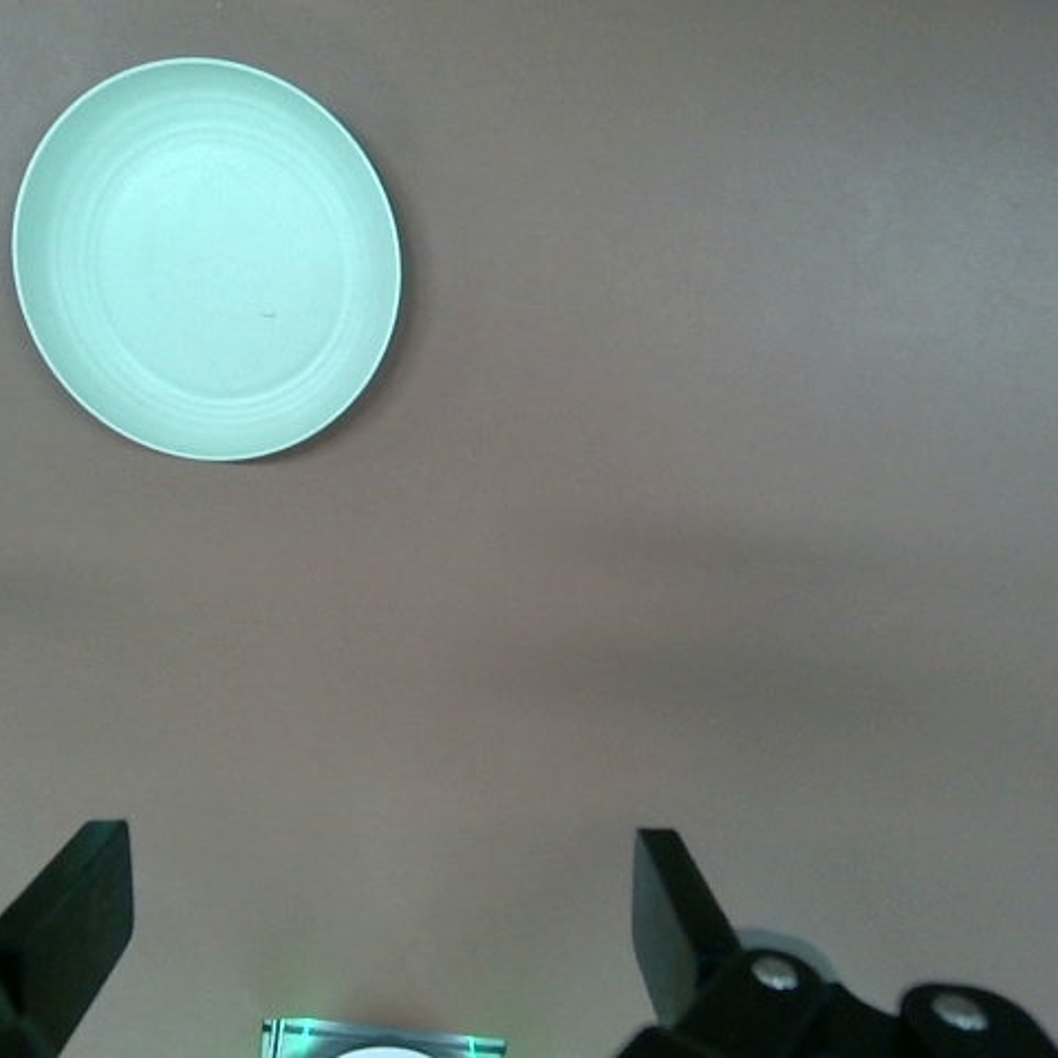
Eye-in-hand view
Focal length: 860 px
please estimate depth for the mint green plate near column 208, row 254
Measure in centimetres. 51.6 cm
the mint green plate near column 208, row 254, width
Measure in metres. 0.226 m
